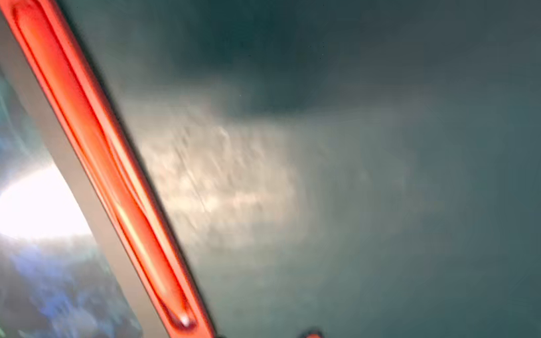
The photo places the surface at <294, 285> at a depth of 166 mm.
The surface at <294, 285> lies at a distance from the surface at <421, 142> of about 59 mm.
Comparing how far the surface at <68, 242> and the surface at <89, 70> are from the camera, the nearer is the surface at <89, 70>.
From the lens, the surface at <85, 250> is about 155 mm away.
